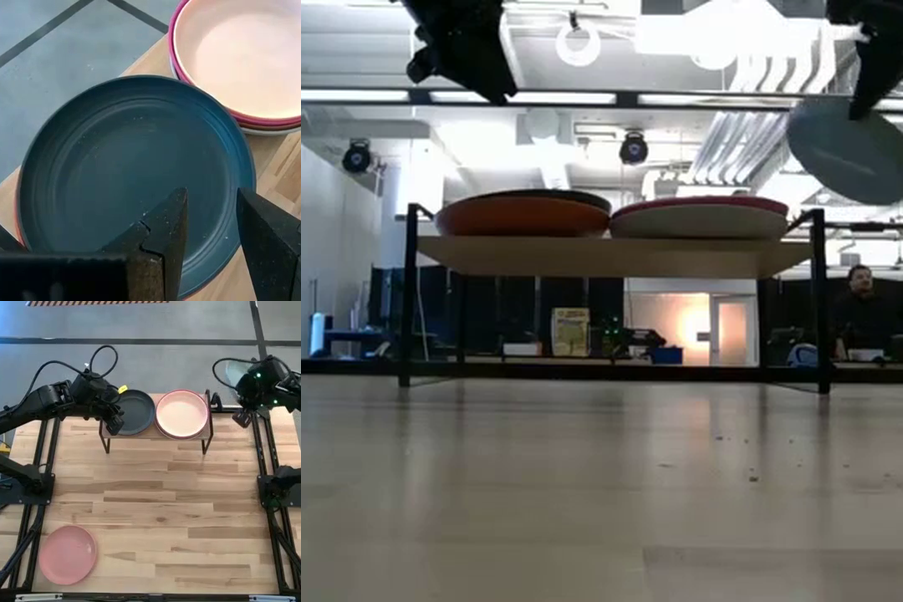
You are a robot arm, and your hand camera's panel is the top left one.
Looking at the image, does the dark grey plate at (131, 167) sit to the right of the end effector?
no
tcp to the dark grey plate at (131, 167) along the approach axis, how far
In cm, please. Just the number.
13.1
